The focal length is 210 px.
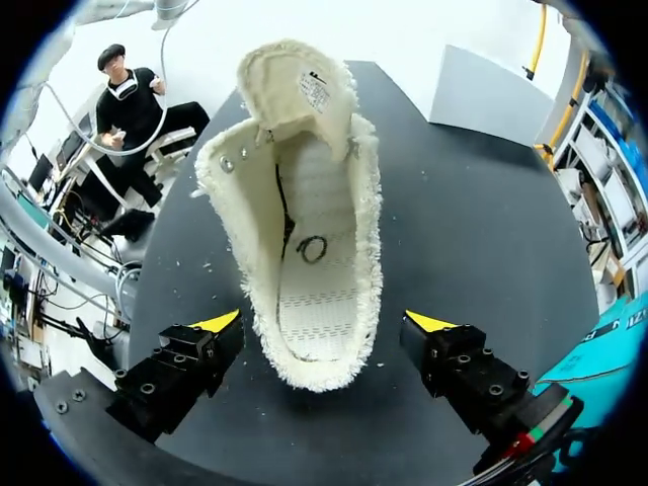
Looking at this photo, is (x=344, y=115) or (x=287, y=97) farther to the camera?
(x=287, y=97)

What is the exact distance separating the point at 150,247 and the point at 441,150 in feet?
1.250

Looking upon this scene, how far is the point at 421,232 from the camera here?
0.179m

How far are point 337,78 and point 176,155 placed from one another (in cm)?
200.9

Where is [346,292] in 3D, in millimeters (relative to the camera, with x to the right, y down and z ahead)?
(15, 36, 148)

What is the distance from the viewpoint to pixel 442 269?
16.1 cm

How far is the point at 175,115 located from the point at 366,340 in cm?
152.1

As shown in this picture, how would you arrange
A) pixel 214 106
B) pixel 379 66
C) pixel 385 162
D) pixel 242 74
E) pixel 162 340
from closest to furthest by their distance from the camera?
pixel 162 340
pixel 242 74
pixel 385 162
pixel 379 66
pixel 214 106

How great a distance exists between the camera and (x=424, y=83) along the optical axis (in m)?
0.247

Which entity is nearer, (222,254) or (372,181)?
(372,181)

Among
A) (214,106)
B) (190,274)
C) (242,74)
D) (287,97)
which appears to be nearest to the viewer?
(242,74)

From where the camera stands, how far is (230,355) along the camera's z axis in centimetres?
9.0

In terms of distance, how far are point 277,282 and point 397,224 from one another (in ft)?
0.373

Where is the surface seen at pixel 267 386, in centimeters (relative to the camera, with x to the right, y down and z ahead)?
(-4.1, 10.5, 12.5)

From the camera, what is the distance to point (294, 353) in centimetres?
12.8

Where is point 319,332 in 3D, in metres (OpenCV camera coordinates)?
(-0.004, 0.062, 0.136)

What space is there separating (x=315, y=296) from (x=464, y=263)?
133 millimetres

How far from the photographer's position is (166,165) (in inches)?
55.11

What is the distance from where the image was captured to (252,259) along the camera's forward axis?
0.112 m

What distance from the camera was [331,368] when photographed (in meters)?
0.100

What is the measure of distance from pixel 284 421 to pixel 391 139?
1.034ft

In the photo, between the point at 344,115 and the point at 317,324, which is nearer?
the point at 344,115

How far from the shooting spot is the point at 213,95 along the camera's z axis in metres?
1.188
